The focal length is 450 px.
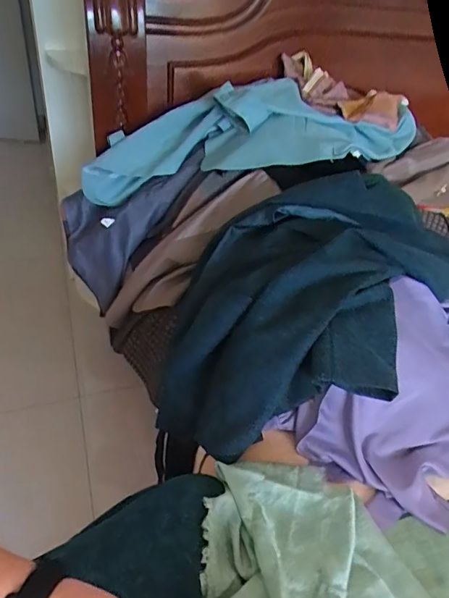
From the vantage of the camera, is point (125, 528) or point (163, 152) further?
point (163, 152)

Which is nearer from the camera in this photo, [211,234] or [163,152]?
[211,234]

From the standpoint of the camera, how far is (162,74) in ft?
3.526

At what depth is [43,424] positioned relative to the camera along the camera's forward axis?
144.4 centimetres

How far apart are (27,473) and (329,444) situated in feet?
3.647

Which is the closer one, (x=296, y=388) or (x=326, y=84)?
(x=296, y=388)

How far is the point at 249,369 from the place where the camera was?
648 millimetres

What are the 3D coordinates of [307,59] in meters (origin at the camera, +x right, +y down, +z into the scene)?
(0.210, -0.605, 1.139)

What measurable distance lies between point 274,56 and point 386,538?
3.509 ft

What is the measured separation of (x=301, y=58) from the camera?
113.1 centimetres

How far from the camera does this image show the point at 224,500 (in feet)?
1.827

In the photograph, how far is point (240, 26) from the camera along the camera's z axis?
978 millimetres

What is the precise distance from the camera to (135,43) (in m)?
1.131

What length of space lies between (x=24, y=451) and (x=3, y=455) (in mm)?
62

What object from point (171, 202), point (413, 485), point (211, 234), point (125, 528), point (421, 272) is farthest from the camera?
point (171, 202)

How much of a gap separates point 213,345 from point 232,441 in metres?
0.147

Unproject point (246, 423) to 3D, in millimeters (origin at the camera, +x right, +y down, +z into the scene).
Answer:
(32, 180, 651)

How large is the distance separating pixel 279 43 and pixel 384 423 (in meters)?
0.908

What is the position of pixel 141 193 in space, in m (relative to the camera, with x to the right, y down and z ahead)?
(-0.196, -0.249, 1.064)

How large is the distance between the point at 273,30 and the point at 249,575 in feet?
3.520

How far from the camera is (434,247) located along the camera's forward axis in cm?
79.5

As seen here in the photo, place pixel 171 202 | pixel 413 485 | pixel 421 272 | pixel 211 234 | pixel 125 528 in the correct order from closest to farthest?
pixel 125 528 → pixel 413 485 → pixel 421 272 → pixel 211 234 → pixel 171 202

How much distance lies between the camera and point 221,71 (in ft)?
3.561
